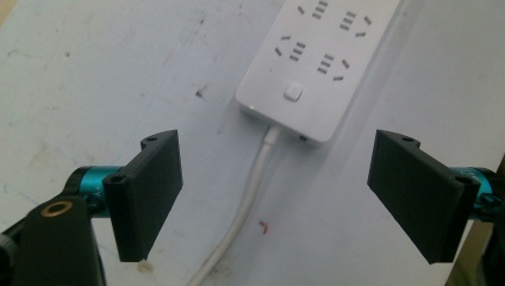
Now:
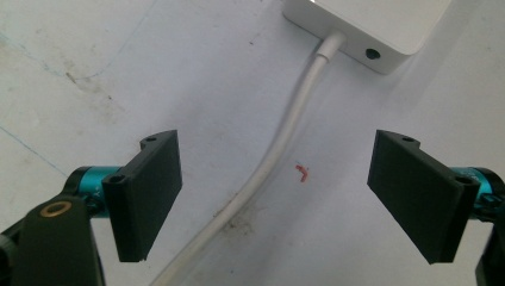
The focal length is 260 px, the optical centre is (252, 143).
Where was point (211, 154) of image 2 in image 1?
[197, 218]
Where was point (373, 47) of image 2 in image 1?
[301, 135]
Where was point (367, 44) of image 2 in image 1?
[297, 134]
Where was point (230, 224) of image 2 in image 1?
[214, 270]
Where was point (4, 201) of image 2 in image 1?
hidden
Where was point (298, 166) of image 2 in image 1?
[260, 222]
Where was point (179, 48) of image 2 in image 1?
hidden
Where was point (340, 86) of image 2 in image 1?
[286, 159]
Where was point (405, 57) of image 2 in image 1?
[323, 143]
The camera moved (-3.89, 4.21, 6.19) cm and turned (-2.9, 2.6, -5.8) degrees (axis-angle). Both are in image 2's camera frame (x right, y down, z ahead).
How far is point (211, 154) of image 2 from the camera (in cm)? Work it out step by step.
Same point in image 1: (197, 218)
Lens distortion: small
Corrected for the turn = (197, 218) rotated by (2.9, -2.6, 5.8) degrees = (179, 198)
Parallax in y = 198 - 154 = 44 px
Pixels from centre = 198 - 143 = 55 px
Depth = (focal length * move down - pixels from centre * move ahead) / parallax = (260 * 4.21 - 55 * 6.19) / 44 = (1094.6 - 340.45) / 44 = 754.15 / 44 = 17.1 cm
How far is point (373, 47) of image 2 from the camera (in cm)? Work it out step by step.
Same point in image 1: (301, 135)
Lens distortion: small
Corrected for the turn = (301, 135) rotated by (2.9, -2.6, 5.8) degrees = (290, 126)
Parallax in x = 290 - 373 = -83 px
Pixels from centre = 290 - 252 = 38 px
Depth = (focal length * move right - pixels from centre * move ahead) / parallax = (260 * (-3.89) - 38 * 6.19) / (-83) = (-1011.4 - 235.22) / (-83) = -1246.62 / (-83) = 15.0 cm
